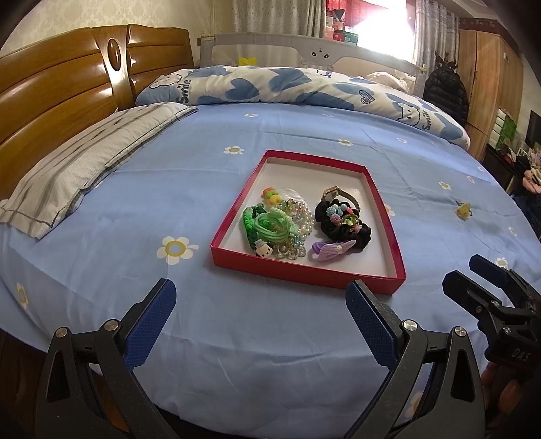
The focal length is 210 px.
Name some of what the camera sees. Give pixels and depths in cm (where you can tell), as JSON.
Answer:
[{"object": "yellow ring", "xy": [464, 210]}, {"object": "striped pillow", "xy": [85, 169], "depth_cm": 32.6}, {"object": "black scrunchie", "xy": [345, 226], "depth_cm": 23.7}, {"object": "wooden headboard", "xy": [57, 98]}, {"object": "rolled blue-and-white quilt", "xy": [287, 86], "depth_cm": 79.3}, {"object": "watch", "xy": [340, 196]}]

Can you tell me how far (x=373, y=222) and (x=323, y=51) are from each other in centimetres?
159.9

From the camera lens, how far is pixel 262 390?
0.126 metres

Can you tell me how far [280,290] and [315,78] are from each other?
3.293 ft

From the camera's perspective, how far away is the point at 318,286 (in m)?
0.200

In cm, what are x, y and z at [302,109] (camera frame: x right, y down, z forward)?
(17.4, -47.1, 76.9)

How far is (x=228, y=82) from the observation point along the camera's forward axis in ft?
2.515

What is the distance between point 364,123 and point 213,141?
2.069 ft

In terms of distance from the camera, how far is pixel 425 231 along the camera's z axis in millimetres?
273

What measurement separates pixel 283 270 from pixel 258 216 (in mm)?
76

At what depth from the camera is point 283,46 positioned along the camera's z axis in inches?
46.21

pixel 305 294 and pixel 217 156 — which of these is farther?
pixel 217 156

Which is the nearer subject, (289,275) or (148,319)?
(148,319)

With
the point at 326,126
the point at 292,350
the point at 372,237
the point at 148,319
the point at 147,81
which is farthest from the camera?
the point at 147,81

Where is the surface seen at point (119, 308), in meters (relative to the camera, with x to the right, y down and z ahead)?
(-0.148, 0.090, 0.168)

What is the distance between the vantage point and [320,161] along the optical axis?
0.399m

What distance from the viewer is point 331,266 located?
223 millimetres

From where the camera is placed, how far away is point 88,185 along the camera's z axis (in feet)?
1.067
